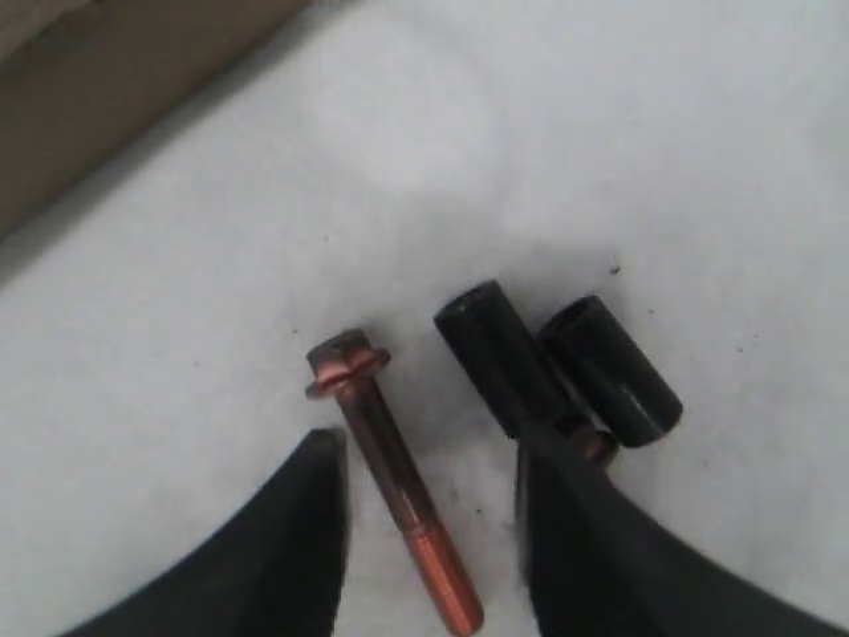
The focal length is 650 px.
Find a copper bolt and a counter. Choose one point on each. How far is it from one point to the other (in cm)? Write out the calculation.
Copper bolt: pixel (399, 493), depth ~ 14.9 cm
Counter: pixel (200, 345), depth ~ 15.0 cm
Gap across the image ~ 5.6 cm
Depth gap = 15.0 - 14.9 = 0.1 cm
Total distance = sqrt(gap across the image**2 + depth gap**2) = sqrt(5.6**2 + 0.1**2) = 5.6 cm
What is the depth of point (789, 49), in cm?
18.7
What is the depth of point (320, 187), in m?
0.16
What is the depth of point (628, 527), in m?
0.08
